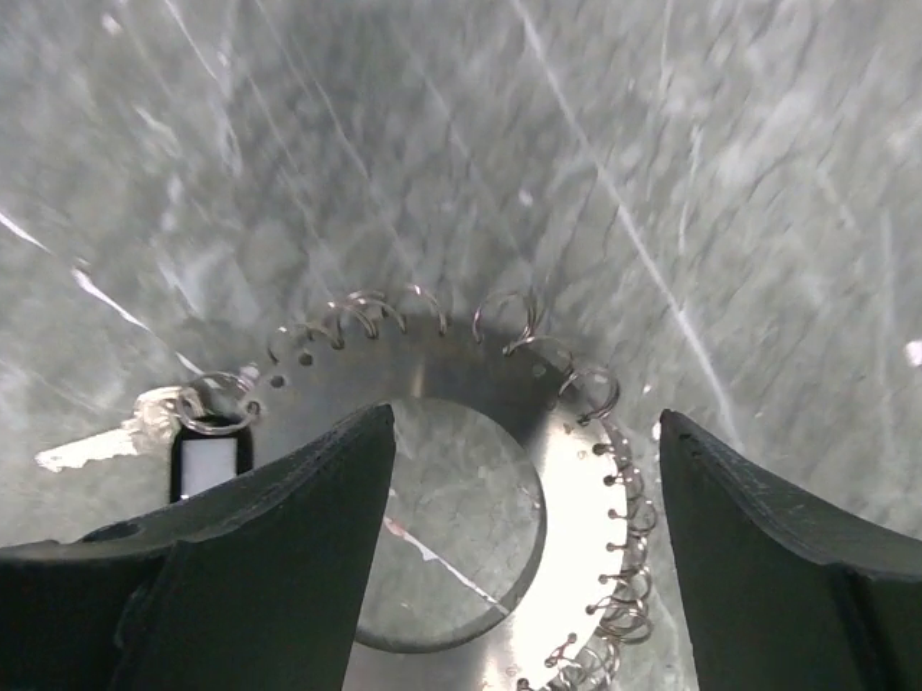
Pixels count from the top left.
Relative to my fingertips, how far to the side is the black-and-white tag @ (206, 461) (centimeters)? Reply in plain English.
The lateral offset of the black-and-white tag @ (206, 461) from the gripper fingertips is 10.7 centimeters to the left.

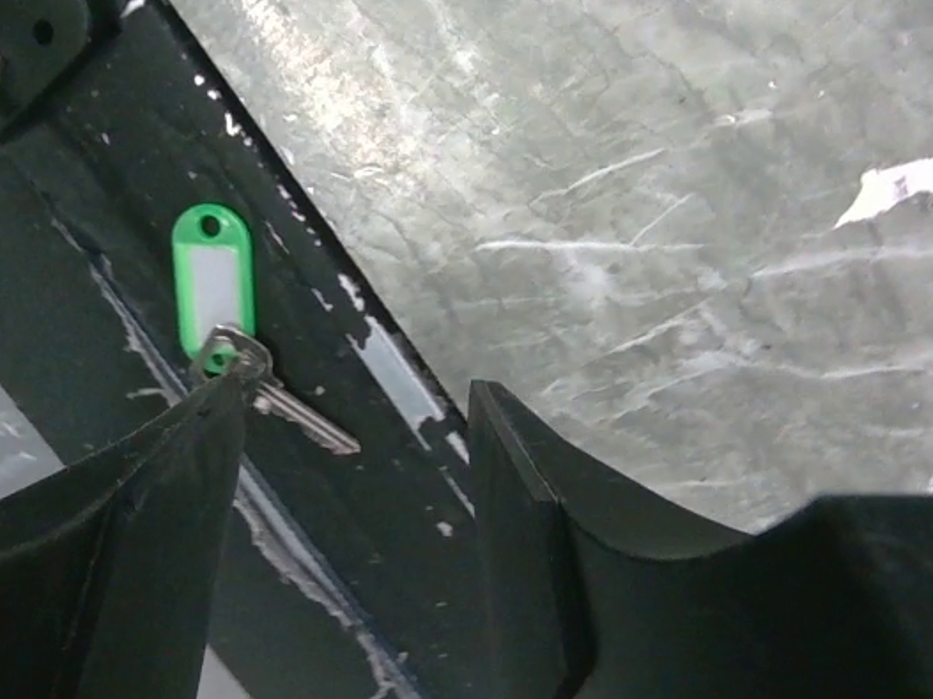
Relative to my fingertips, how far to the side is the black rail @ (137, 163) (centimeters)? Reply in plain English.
The lateral offset of the black rail @ (137, 163) from the gripper fingertips is 6.3 centimeters to the left.

